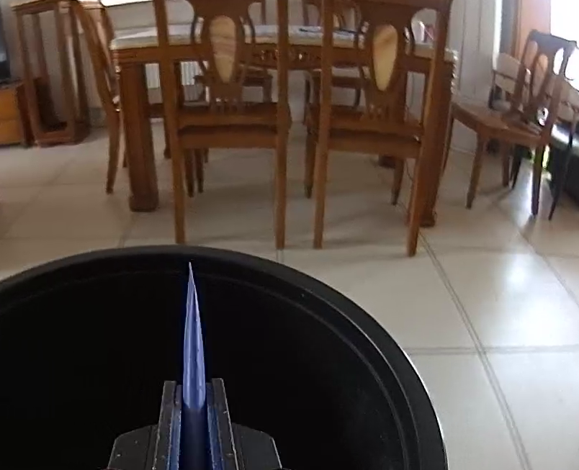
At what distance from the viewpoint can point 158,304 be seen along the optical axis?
0.885 ft

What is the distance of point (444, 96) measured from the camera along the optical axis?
1.644m

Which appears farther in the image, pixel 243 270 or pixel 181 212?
pixel 181 212

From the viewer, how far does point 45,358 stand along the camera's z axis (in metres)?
0.246

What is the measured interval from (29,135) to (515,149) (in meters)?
3.232

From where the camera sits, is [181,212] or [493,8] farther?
[493,8]

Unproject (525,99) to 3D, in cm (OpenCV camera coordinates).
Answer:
(145.0, -82.8, 232.9)

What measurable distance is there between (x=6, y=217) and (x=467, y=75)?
3027mm

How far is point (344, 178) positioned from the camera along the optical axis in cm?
232.8

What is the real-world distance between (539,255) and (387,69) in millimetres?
1119

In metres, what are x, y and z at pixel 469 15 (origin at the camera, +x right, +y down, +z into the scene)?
(1.339, -1.544, 2.700)

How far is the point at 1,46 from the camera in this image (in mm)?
2503

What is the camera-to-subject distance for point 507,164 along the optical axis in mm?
2543

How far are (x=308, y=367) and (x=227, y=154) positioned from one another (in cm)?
236.3

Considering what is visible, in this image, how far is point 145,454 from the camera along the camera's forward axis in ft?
0.301

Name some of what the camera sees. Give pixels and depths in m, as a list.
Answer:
- thin blue wrapper (192, 358): 0.134 m

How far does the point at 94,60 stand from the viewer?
1.748 metres

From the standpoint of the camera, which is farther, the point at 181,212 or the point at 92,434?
the point at 181,212
